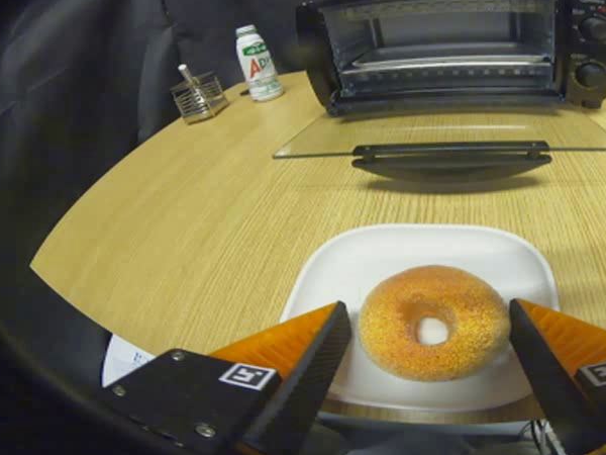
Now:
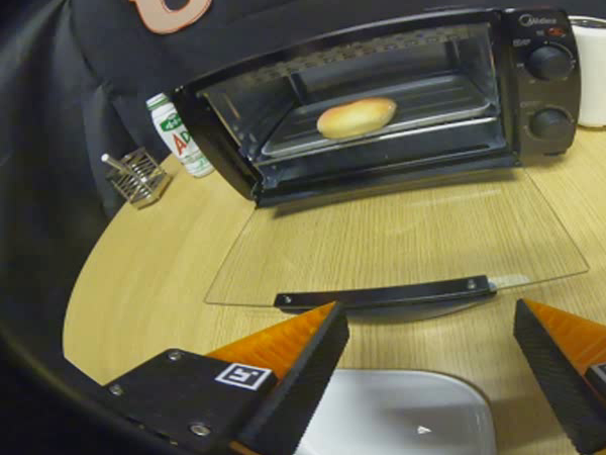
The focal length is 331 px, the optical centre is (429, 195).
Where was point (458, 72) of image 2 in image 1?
[516, 41]
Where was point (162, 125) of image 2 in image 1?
[244, 50]
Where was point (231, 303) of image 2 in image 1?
[291, 172]
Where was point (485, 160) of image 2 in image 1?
[536, 96]
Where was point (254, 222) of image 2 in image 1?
[319, 125]
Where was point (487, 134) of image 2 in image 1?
[541, 76]
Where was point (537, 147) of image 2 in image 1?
[579, 93]
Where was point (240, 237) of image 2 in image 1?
[308, 133]
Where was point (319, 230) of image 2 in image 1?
[386, 130]
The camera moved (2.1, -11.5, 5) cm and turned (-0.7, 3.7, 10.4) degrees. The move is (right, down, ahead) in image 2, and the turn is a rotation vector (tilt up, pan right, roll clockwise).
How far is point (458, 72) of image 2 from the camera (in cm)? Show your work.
Same point in image 1: (516, 41)
Lens distortion: too large to triangulate
Depth ≈ 42.3 cm
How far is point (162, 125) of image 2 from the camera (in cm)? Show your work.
Same point in image 1: (244, 50)
Lens distortion: too large to triangulate
Depth ≈ 41.3 cm
